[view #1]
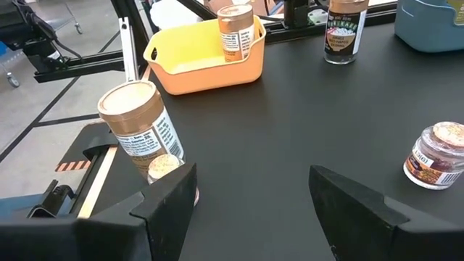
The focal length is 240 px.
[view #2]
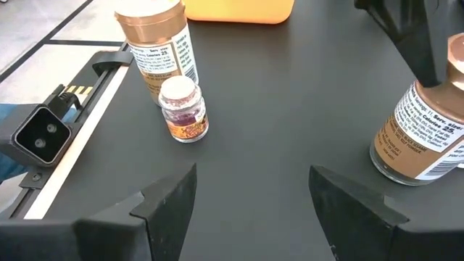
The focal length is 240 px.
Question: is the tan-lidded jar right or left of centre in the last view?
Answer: left

